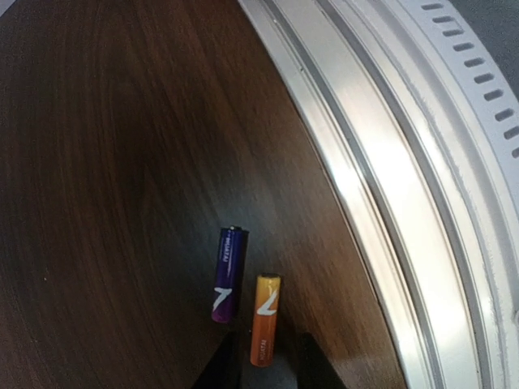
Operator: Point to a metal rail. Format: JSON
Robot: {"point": [389, 202]}
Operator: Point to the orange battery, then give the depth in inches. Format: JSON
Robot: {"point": [264, 331], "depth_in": 4.4}
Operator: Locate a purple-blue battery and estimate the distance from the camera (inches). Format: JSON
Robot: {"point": [226, 274], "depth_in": 4.6}
